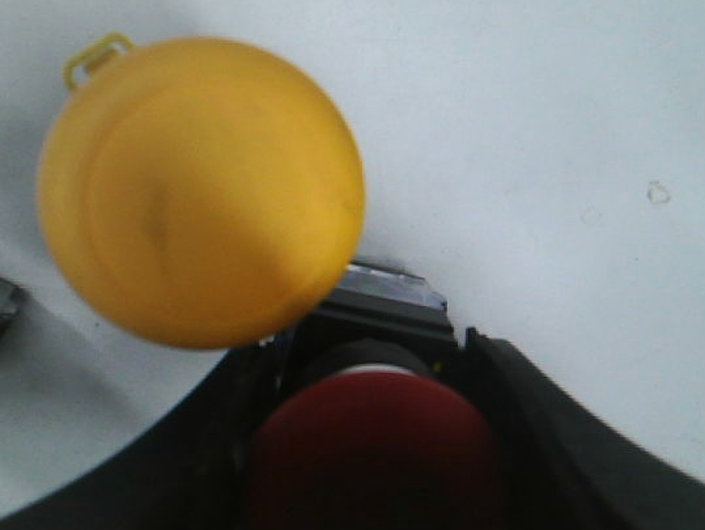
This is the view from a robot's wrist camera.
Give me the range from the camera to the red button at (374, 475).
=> Roughly 9.0 cm.
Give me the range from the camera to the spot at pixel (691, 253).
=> Roughly 19.9 cm.
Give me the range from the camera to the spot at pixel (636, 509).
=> Roughly 6.8 cm.
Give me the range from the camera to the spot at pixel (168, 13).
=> Roughly 13.7 cm.
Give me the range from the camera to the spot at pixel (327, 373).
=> Roughly 10.5 cm.
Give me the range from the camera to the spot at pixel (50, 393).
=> Roughly 15.0 cm.
